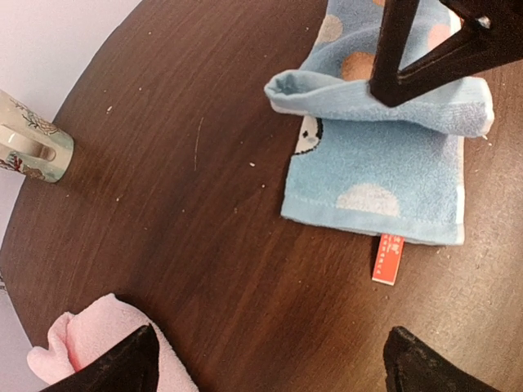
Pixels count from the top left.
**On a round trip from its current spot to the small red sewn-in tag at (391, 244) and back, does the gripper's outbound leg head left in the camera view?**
No

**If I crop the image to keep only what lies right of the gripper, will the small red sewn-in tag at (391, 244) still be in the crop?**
Yes

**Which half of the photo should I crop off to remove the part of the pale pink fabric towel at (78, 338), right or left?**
Left

